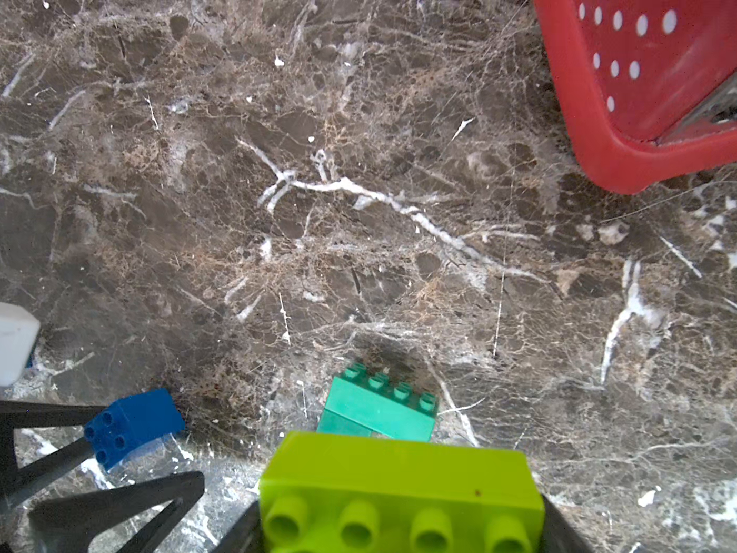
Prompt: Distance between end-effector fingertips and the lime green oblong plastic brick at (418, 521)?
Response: Roughly 2.1 centimetres.

